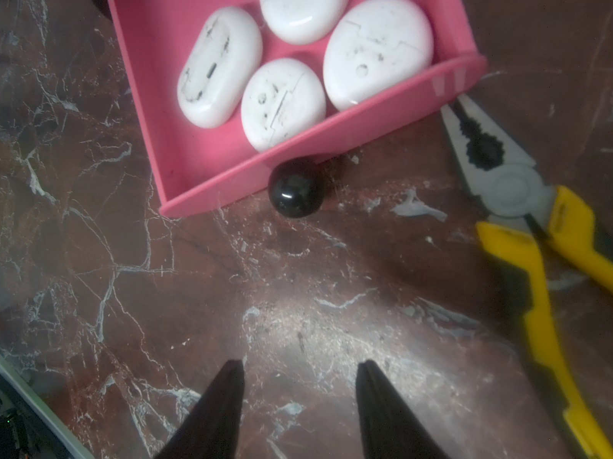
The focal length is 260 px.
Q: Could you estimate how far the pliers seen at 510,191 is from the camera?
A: approximately 10.9 cm
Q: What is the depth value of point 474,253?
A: approximately 12.8 cm
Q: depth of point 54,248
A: approximately 29.2 cm
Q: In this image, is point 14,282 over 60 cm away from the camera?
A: no
